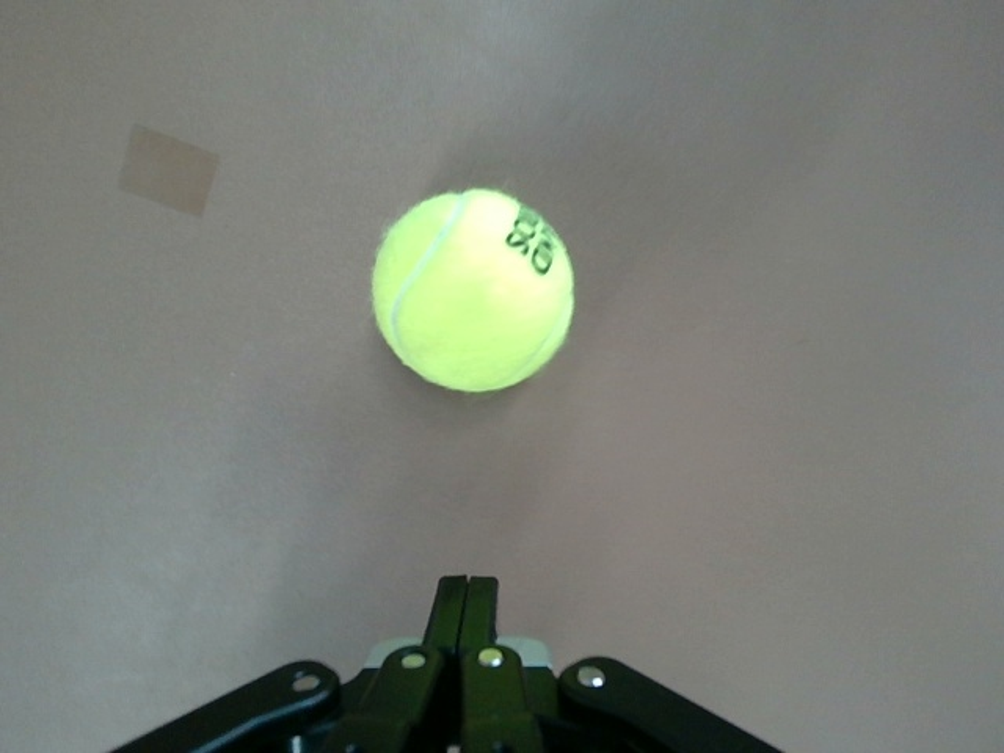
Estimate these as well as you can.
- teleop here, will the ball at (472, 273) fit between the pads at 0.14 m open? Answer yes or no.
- Yes.
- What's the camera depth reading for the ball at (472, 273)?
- About 0.184 m.
